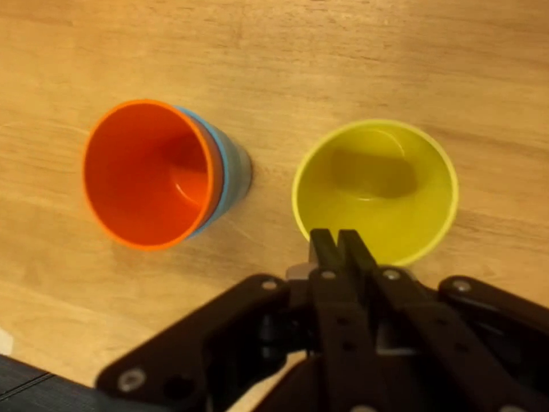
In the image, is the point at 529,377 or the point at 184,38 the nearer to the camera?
the point at 529,377

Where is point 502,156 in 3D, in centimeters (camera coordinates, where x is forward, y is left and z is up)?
(26.9, -14.2, 3.1)

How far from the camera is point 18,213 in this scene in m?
0.361

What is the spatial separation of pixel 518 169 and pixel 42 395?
1.480 meters

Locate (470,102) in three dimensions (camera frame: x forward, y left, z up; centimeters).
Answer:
(27.0, -12.3, 6.5)

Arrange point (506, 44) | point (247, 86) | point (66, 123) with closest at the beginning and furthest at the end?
point (506, 44) → point (247, 86) → point (66, 123)

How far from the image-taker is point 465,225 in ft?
0.913

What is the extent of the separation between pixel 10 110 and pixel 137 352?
1.136 ft

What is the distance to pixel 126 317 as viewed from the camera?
0.345m

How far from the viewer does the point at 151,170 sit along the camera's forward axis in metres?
0.279

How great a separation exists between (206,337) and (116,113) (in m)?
0.156

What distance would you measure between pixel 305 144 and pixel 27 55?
0.246 meters

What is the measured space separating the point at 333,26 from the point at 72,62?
8.20 inches

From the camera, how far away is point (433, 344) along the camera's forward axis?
0.091 m

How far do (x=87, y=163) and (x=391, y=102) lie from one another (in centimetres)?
19.2

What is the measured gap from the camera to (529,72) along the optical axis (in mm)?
261

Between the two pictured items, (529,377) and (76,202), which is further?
(76,202)

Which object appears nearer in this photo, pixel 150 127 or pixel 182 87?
pixel 150 127

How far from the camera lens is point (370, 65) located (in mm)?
282

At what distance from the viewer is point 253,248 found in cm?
31.4

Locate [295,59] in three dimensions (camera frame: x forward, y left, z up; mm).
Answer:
(292, -15, 102)

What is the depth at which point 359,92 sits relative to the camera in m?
0.285

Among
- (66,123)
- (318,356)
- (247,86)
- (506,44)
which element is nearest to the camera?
(318,356)
